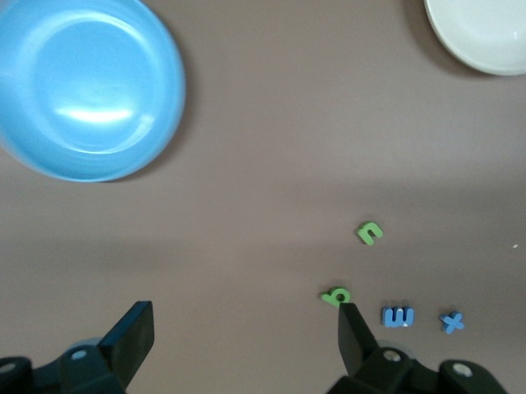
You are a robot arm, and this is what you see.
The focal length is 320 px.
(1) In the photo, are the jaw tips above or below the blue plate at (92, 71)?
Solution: below
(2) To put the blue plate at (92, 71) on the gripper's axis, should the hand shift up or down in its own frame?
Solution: up
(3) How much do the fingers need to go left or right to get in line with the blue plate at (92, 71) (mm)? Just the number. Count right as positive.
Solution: -172
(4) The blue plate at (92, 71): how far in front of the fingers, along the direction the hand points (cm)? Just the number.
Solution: 18.4
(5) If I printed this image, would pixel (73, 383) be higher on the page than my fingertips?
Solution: no
